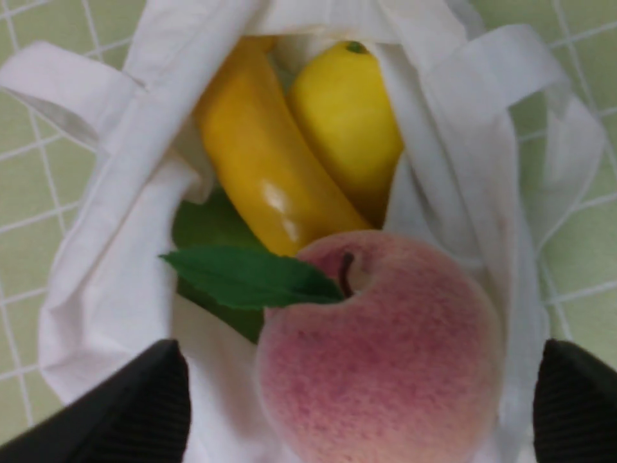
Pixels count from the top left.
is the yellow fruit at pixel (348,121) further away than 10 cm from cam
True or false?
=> True
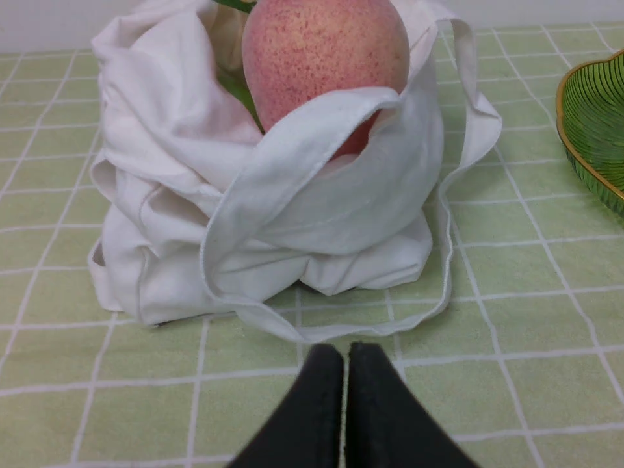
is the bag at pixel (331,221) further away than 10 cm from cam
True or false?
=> True
